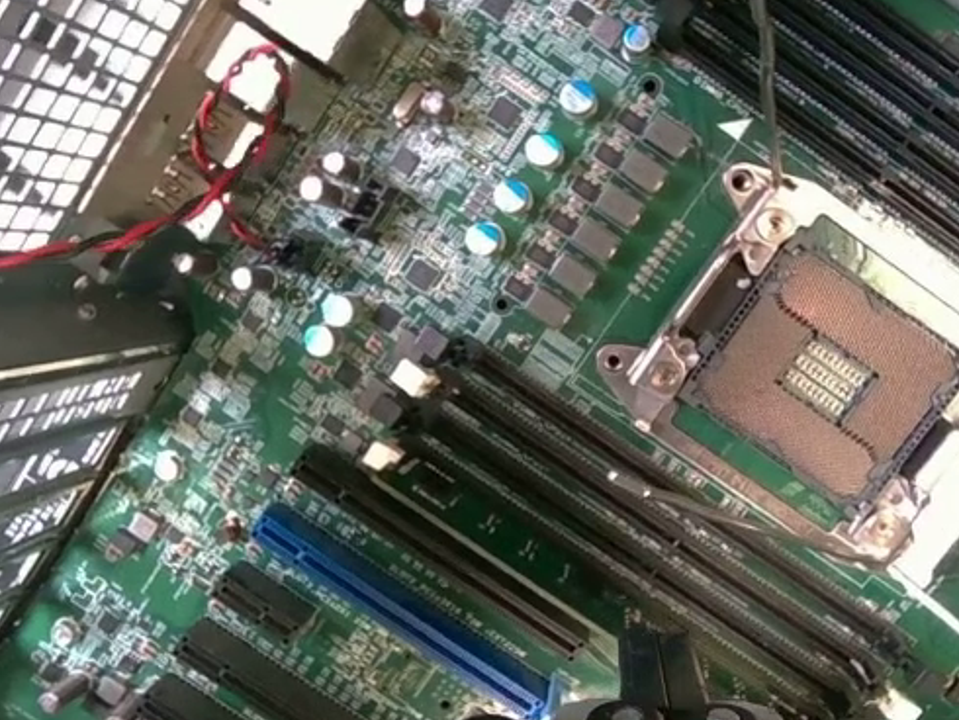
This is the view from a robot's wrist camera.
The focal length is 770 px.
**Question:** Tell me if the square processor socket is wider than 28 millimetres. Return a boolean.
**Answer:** true

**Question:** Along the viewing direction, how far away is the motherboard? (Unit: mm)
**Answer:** 204

